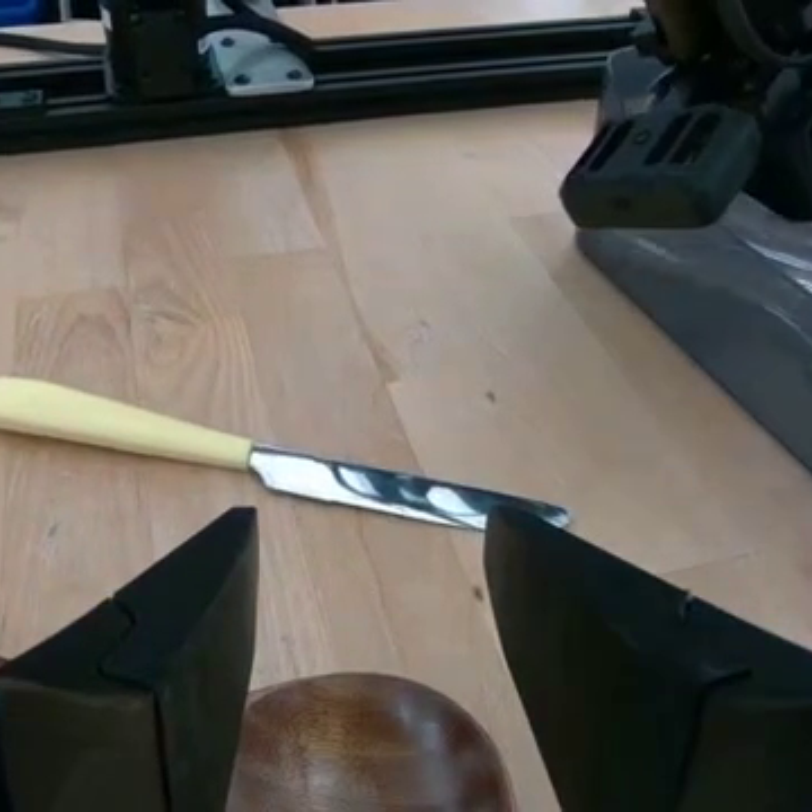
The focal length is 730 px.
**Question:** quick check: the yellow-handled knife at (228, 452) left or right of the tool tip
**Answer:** left

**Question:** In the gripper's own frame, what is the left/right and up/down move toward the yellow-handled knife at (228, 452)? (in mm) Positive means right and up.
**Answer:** (-35, -45)

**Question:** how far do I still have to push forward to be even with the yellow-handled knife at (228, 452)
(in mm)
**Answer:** 134

